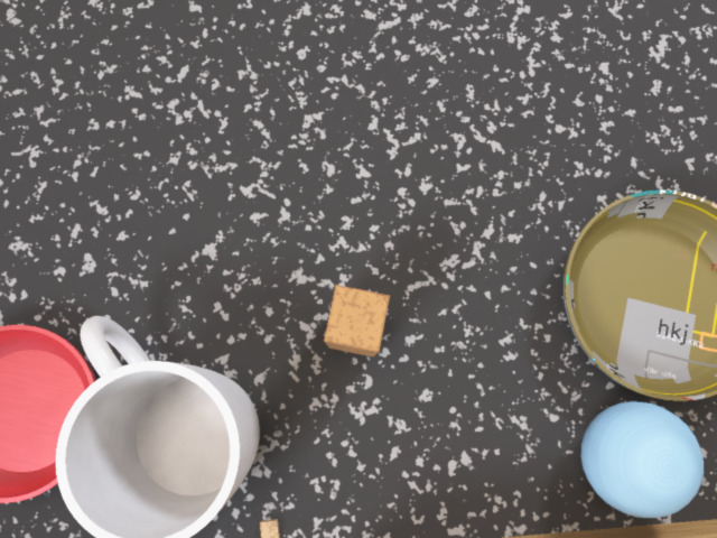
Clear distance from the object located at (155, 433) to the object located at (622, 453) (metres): 0.17
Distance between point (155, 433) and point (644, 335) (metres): 0.28
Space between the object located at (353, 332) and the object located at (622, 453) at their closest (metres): 0.12
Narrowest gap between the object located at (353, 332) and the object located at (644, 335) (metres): 0.10
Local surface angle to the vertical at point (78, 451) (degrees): 0
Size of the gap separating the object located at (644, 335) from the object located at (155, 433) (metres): 0.17
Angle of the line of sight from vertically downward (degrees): 10
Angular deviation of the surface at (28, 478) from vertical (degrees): 48
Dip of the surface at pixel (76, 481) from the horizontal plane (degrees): 90
